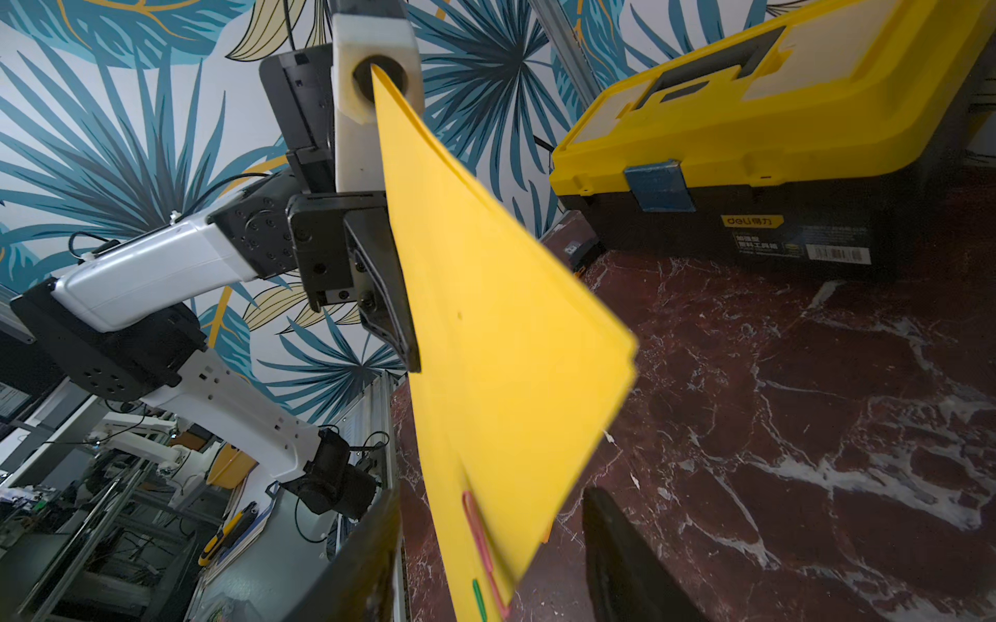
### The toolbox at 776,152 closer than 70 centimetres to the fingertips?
yes

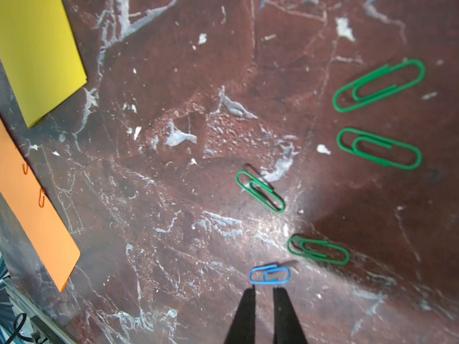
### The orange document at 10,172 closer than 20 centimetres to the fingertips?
no

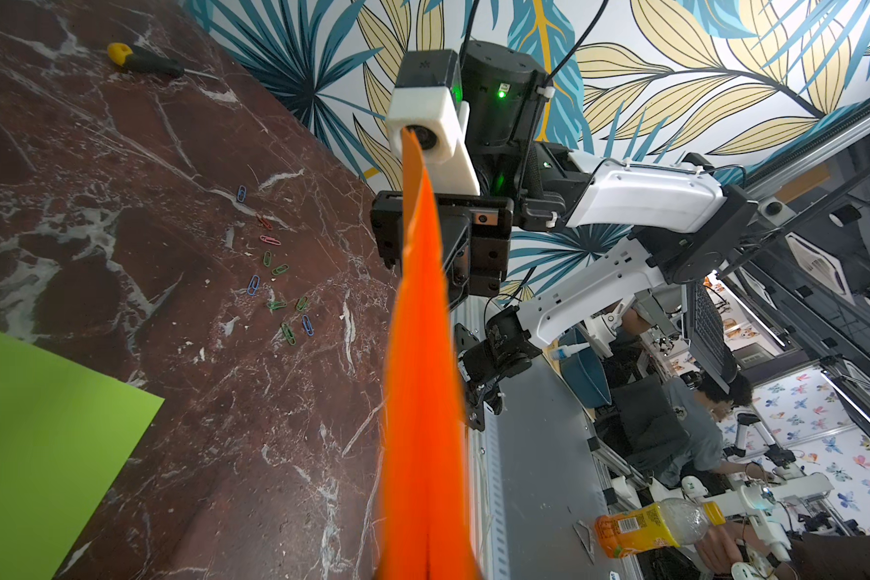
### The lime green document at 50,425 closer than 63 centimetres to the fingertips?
yes

